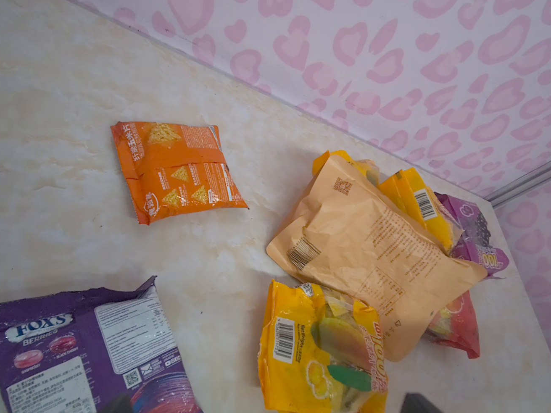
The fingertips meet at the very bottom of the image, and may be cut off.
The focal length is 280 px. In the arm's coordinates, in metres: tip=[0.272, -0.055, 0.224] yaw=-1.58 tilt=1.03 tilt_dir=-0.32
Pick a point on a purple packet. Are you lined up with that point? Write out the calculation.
Purple packet: at (81, 347)
Spot straight below the gripper: (165, 412)
Offset right in the image ≈ -0.073 m
Offset up in the image ≈ 0.045 m
Image right, in the arm's axes = (cos(yaw), sin(yaw)) = (cos(-1.58), sin(-1.58)) = (-0.009, -1.000)
Image up, in the arm's axes = (-sin(yaw), cos(yaw)) = (1.000, -0.009)
Move = offset right × image right + offset up × image up = -0.073 × (-0.009, -1.000) + 0.045 × (1.000, -0.009) = (0.046, 0.073) m
Target = tip + move = (0.272, -0.055) + (0.046, 0.073) = (0.318, 0.018) m
Length of the move = √(0.046² + 0.073²) = 0.086 m
Lined up (within 0.02 m)? 0.086 ≥ 0.02, so no
